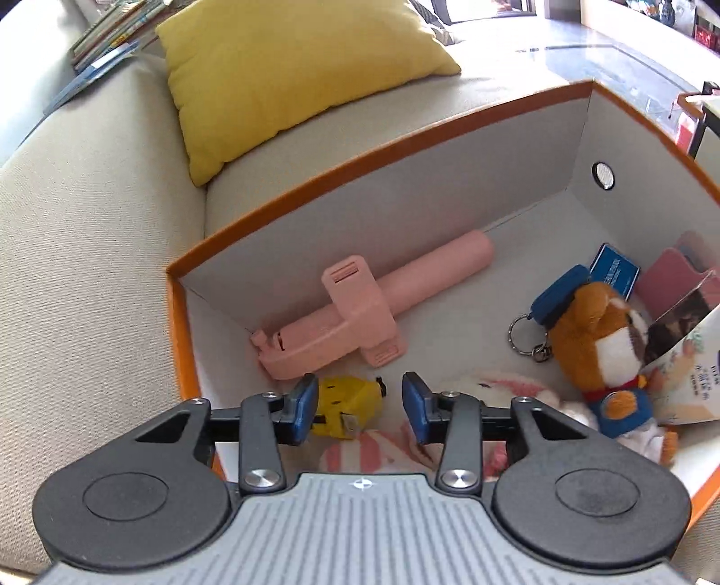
What distance is there between the spot at (392, 521) and the spot at (443, 405), in cm? Leave out the unit.

5.6

How much farther from the camera is the spot at (274, 106) than the spot at (392, 521), in cm? Leave out the unit.

38.6

Find the distance between the spot at (443, 405) and the camera. In cm, please. Leave out the unit.

10.2

which one is more distant the spot at (465, 452) or the spot at (524, 311)

spot at (524, 311)

